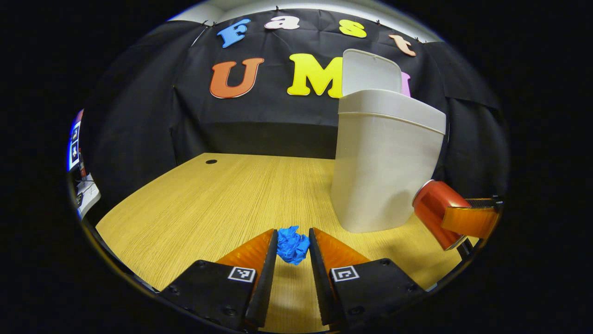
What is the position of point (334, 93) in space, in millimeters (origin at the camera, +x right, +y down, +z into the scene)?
(165, -349, 522)

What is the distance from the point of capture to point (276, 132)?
58.3 centimetres

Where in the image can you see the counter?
(194, 204)

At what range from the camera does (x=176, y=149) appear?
59.5 centimetres

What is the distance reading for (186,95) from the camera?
480 millimetres

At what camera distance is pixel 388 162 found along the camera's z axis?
0.15 m

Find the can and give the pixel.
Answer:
[436,210]

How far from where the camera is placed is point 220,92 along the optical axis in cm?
49.9

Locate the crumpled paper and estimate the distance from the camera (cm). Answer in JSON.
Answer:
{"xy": [293, 244], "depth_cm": 10.8}

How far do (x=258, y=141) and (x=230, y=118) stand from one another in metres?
0.17

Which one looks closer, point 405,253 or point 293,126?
point 405,253

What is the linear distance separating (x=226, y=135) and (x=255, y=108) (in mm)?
185

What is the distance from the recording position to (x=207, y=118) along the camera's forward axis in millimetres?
548

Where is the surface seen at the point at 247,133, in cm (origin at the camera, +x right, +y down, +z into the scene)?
(-19.5, -16.8, 57.9)

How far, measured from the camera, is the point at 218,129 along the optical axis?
570mm

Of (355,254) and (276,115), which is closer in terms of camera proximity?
(355,254)

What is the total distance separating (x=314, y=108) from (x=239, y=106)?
0.31 m

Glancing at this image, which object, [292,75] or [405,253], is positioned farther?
[292,75]

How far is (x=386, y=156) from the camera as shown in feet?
0.49

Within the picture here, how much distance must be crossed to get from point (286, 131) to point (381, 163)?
0.48 m
